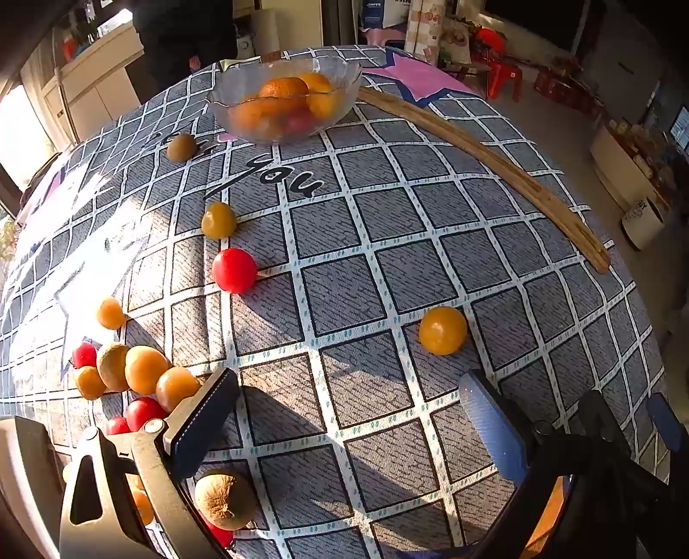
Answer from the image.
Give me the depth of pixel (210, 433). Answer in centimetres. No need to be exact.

8 centimetres

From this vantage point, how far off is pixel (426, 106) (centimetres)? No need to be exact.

21 centimetres

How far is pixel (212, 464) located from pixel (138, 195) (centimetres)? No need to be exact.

22 centimetres

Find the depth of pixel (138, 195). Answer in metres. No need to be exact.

0.17 metres

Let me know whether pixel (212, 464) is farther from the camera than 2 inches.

Yes

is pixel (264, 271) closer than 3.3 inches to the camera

No

